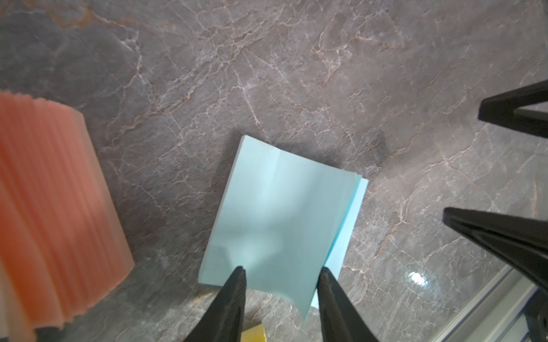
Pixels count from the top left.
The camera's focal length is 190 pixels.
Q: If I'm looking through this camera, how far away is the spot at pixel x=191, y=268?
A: 4.2 inches from the camera.
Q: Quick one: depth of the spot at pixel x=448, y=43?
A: 6.6 inches.
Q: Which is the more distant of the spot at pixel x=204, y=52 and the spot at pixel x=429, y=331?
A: the spot at pixel x=429, y=331
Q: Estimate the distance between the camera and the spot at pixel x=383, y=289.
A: About 5.9 inches from the camera.
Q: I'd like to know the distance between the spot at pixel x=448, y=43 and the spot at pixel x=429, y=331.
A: Estimated: 9.4 inches.
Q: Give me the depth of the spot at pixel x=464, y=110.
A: 6.9 inches.
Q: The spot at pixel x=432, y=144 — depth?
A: I'd estimate 6.4 inches.
